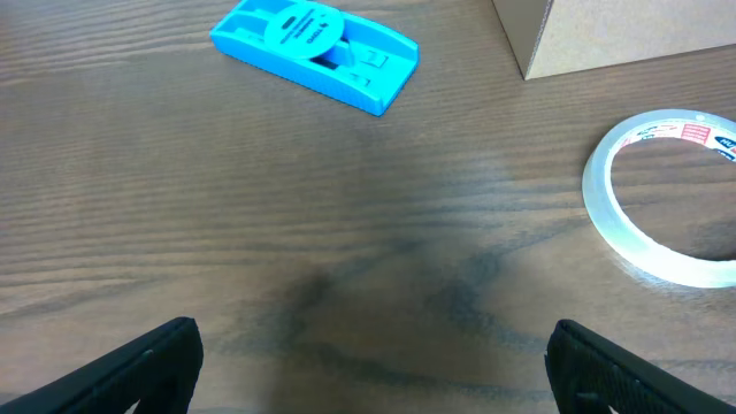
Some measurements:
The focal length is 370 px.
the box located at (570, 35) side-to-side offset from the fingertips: Right 115 millimetres.
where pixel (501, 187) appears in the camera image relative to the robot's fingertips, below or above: Above.
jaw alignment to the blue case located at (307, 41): Left 40 millimetres, then up 62 millimetres.
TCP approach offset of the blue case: 187 millimetres.
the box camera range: 212 millimetres.
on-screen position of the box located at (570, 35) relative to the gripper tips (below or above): Above.
